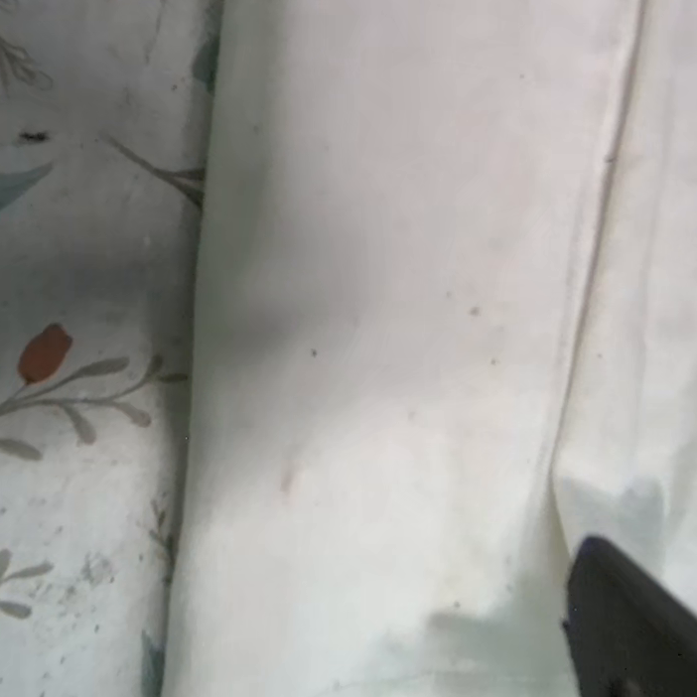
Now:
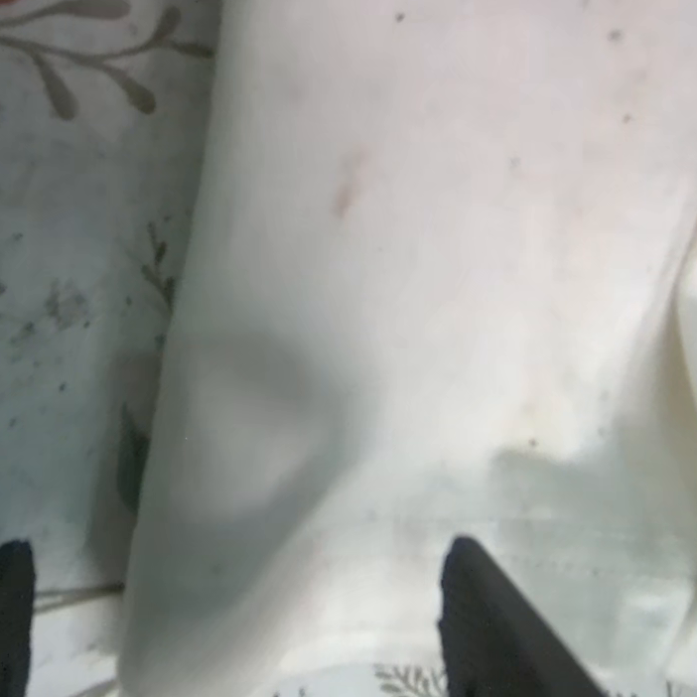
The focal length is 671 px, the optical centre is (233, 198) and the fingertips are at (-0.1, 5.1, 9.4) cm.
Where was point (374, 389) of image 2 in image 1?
[327, 595]
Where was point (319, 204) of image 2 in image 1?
[271, 488]
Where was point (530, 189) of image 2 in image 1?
[427, 428]
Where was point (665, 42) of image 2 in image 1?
[514, 305]
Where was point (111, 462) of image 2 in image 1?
[137, 675]
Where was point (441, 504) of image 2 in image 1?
[389, 667]
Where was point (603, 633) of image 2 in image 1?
out of view
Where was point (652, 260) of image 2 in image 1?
[530, 454]
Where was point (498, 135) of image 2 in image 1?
[397, 399]
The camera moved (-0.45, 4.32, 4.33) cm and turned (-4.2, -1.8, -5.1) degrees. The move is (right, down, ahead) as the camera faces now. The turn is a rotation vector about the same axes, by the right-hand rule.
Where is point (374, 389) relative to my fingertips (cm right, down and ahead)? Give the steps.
Same point in image 1: (327, 595)
Lens distortion: small, but non-square pixels can throw off triangulation
Depth ≈ 10.9 cm
Right of the camera ≈ 2.3 cm
Down from the camera ≈ 2.9 cm
Offset = (right, down, depth) − fingertips = (2.3, 2.9, 10.9) − (-0.1, 5.1, 9.4) = (2.4, -2.2, 1.5) cm
Would the fingertips close on that exact spot? no
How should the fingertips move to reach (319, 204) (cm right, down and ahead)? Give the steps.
Same point in image 1: (271, 488)
Lens distortion: small, but non-square pixels can throw off triangulation
Depth ≈ 9.2 cm
Right of the camera = (x − centre x) × depth / focal length = (319 − 233) × 9.2 / 671 = 1.2 cm
Down from the camera = (y − centre y) × depth / focal length = (204 − 198) × 9.2 / 671 = 0.1 cm
Offset = (right, down, depth) − fingertips = (1.2, 0.1, 9.2) − (-0.1, 5.1, 9.4) = (1.3, -5.0, -0.2) cm
Would the fingertips close on that exact spot? no
